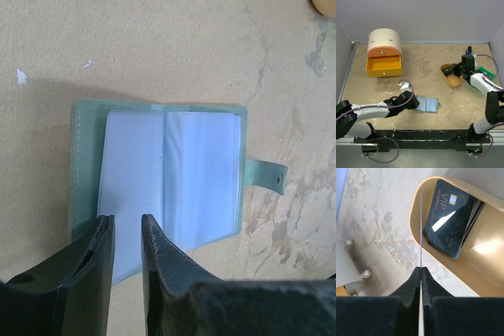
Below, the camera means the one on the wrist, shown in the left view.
Aligning the TCP with the grey-green folding card holder at column 171, row 167 requires a shift to the right.
The grey-green folding card holder at column 171, row 167 appears at a camera distance of 19 cm.
